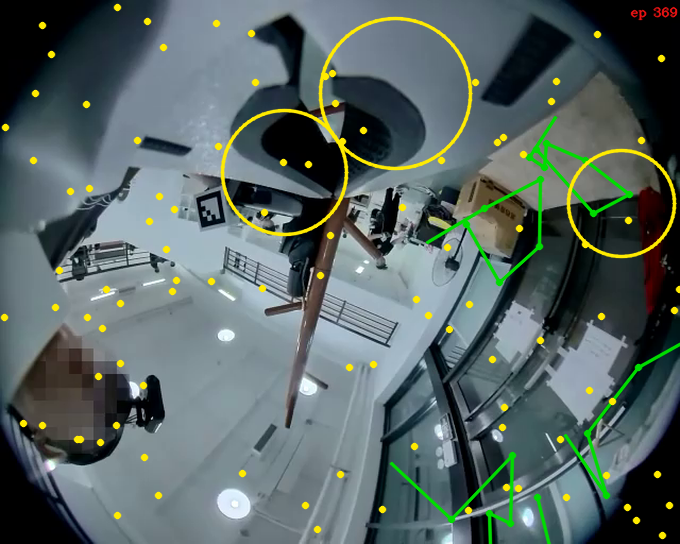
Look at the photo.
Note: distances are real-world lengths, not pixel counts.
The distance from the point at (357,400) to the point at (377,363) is 1.3 meters.
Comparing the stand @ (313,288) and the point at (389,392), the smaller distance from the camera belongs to the stand @ (313,288).
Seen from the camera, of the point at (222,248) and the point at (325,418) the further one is the point at (222,248).
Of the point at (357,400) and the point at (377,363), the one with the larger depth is the point at (377,363).
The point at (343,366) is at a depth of 4.7 meters.
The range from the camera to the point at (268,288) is 4.9 meters.
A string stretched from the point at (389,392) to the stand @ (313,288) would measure 3.9 meters.
